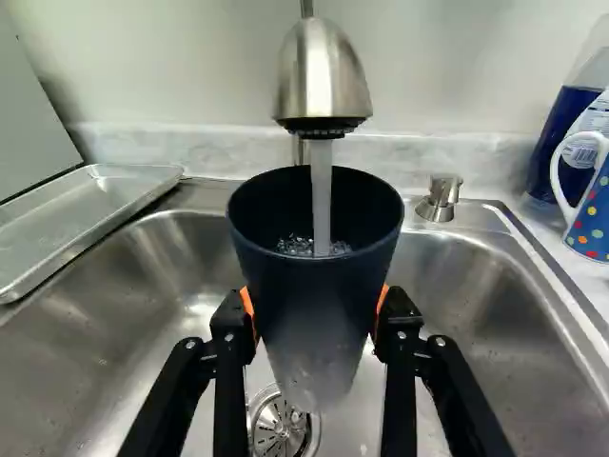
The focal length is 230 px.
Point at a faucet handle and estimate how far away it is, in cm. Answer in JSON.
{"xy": [441, 199], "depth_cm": 32.3}
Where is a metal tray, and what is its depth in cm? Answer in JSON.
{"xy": [90, 214], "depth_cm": 35.6}
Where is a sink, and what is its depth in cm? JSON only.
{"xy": [182, 277], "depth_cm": 41.7}
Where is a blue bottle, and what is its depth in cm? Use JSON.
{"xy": [560, 132], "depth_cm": 27.5}
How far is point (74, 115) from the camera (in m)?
0.467
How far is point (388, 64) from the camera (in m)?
0.335
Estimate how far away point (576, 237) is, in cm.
27.5
